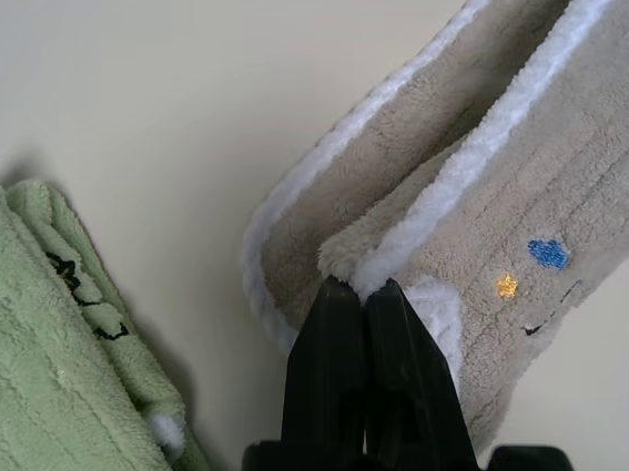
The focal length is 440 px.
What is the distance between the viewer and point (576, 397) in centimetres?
17.0

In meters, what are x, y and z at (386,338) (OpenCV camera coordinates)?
(0.014, 0.021, 0.087)

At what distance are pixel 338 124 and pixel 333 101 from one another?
0.015 meters

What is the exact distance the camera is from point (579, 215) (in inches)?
5.91

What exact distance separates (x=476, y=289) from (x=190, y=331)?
0.119m

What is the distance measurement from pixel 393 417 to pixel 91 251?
0.542ft

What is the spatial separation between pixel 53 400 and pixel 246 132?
13.2 cm

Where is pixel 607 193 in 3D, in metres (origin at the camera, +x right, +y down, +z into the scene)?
(0.102, -0.015, 0.151)

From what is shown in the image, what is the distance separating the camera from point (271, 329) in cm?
18.2

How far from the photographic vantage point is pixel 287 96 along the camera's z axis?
0.662 feet

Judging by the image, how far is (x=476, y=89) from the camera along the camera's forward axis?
16.6cm

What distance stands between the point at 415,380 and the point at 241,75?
17.2 cm

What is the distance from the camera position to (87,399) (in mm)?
154

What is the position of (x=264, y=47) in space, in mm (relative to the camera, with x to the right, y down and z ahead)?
(-24, -89, 207)

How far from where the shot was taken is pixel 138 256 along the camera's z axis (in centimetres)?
19.8

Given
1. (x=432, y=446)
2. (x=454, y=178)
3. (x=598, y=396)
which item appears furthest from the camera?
(x=598, y=396)

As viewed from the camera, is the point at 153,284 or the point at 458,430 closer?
the point at 458,430

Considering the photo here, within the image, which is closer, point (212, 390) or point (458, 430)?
point (458, 430)

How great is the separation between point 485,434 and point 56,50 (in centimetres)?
26.1

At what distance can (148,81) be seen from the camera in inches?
8.32

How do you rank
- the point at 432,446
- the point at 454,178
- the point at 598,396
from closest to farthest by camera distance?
the point at 432,446
the point at 454,178
the point at 598,396

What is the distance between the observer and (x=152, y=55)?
0.700ft

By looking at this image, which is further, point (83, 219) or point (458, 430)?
point (83, 219)
